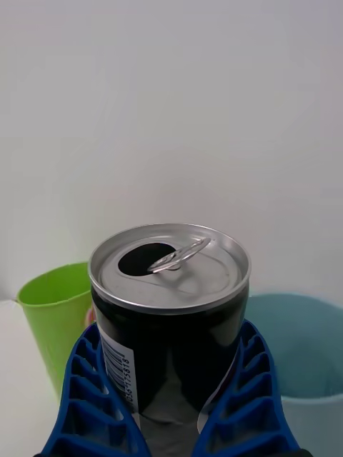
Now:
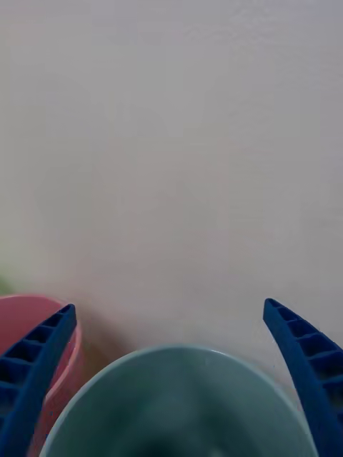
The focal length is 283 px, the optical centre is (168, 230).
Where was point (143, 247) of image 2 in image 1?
[241, 232]
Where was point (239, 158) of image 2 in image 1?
[299, 169]
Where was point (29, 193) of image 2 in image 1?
[159, 208]
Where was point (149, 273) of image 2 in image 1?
[245, 249]
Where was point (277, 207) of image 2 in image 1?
[325, 193]
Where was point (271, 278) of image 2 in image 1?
[327, 237]
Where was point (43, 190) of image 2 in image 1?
[170, 205]
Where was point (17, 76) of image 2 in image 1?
[158, 139]
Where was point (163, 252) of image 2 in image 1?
[255, 233]
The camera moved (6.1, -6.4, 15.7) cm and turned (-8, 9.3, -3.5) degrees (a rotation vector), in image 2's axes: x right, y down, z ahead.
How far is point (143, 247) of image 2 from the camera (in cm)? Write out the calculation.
Match in image 1: (241, 232)
Lens distortion: small
With the camera's turn undone = (241, 232) rotated by (8, -9.3, 3.5) degrees = (195, 196)
Disparity in x = 195 - 143 = 52 px
Pixels from centre = 195 - 168 = 27 px
Depth = (focal length · move right - pixels from centre · move ahead) / disparity = (283 · 6.1 - 27 · 15.7) / 52 = (1726.3 - 423.9) / 52 = 1302.4 / 52 = 25.0 cm
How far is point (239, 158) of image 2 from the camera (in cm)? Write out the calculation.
Match in image 1: (299, 169)
Lens distortion: small
With the camera's turn undone = (299, 169) rotated by (8, -9.3, 3.5) degrees = (255, 138)
Disparity in y = 138 - 158 = -20 px
Pixels from centre = 138 - 230 = -92 px
Depth = (focal length · move down - pixels from centre · move ahead) / disparity = (283 · (-6.4) - (-92) · 15.7) / (-20) = (-1811.2 - (-1444.4)) / (-20) = -366.8 / (-20) = 18.3 cm
